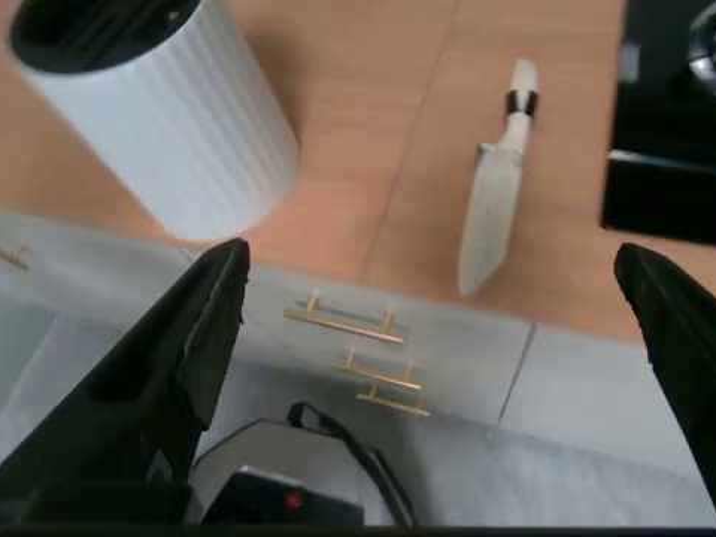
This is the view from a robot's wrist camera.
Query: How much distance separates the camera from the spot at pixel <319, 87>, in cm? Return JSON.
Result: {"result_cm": 50.7}
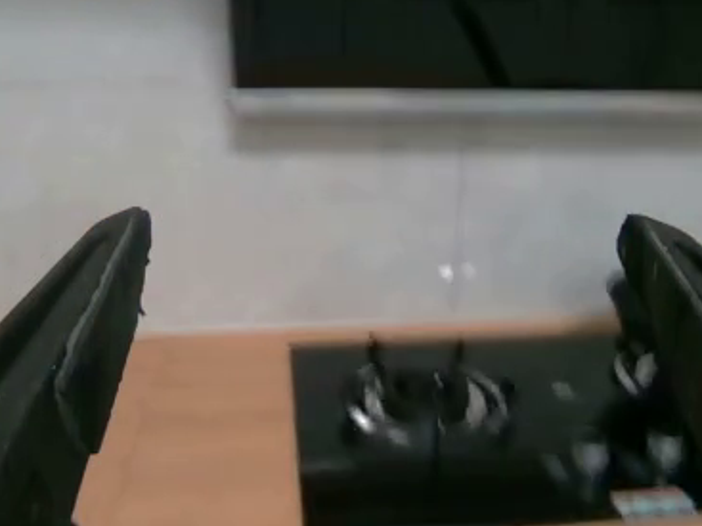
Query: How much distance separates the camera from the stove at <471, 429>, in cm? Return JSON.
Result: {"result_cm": 71.9}
